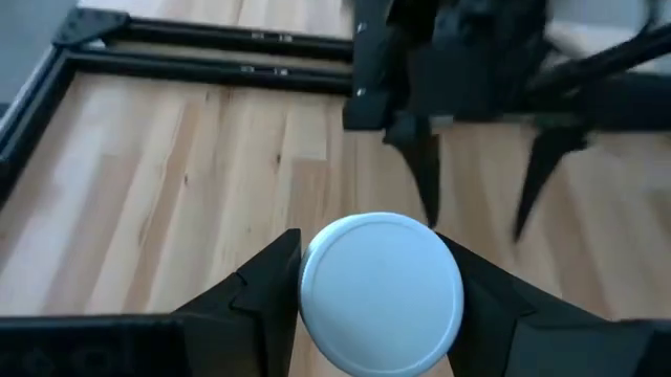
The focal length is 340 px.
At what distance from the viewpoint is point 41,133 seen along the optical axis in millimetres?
331

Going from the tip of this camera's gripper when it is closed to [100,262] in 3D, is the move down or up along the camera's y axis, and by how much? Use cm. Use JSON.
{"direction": "down", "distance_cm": 4.0}

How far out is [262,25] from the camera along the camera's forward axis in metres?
0.431

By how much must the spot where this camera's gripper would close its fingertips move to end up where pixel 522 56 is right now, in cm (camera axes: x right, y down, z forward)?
(8.3, -8.8, 6.0)

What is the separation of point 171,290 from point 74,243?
0.314ft

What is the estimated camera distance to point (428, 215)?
0.837ft

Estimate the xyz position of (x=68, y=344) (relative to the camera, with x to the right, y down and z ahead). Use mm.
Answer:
(-28, 16, 35)

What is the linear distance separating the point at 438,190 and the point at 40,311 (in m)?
0.320

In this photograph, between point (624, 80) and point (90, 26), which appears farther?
point (90, 26)

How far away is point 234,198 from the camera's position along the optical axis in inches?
12.57

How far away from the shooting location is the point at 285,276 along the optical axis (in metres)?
0.077

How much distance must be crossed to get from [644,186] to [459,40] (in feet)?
1.150

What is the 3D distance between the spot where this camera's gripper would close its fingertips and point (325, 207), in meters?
0.215

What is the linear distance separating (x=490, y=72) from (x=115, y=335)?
185 mm

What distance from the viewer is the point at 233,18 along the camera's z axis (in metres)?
0.432

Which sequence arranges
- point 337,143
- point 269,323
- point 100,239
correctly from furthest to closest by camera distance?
point 337,143
point 100,239
point 269,323

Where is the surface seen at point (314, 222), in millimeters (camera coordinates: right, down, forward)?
(-22, 29, 315)

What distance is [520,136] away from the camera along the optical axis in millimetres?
389

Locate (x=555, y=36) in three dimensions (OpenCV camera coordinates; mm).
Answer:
(317, -227, 490)

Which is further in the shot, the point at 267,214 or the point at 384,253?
the point at 267,214

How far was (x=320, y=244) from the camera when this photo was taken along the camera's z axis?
76 millimetres

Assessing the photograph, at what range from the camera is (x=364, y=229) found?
0.077 metres

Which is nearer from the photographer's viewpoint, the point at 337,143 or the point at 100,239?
the point at 100,239

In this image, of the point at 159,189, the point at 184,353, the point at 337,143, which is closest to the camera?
the point at 184,353

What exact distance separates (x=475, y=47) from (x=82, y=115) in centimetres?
38.0

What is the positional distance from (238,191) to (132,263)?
0.107 metres

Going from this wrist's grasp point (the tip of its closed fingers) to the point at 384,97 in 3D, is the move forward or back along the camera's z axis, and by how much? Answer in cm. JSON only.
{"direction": "forward", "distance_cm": 12.9}
